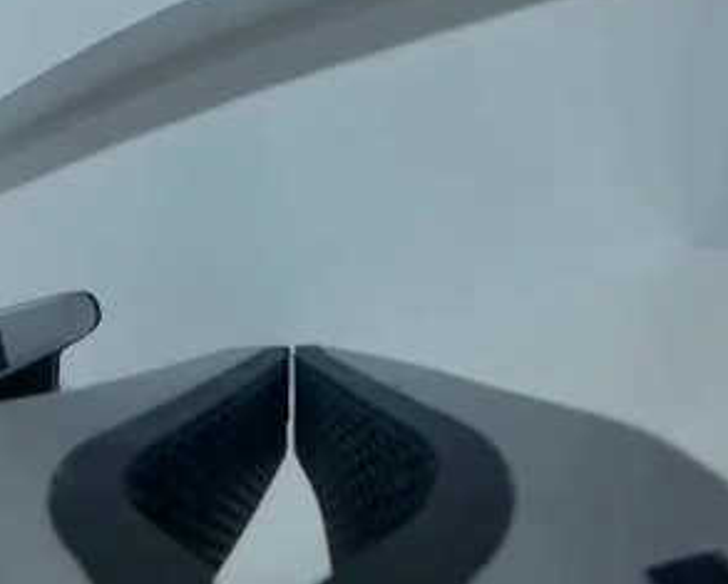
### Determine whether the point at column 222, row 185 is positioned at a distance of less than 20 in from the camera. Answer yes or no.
no

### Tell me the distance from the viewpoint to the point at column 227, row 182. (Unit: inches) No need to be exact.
27 in

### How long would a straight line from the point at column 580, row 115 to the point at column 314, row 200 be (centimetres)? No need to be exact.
55 cm

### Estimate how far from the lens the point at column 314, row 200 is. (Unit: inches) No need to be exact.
28 in

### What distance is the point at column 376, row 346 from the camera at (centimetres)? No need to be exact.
75 cm

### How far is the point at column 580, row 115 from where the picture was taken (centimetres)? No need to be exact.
66 cm

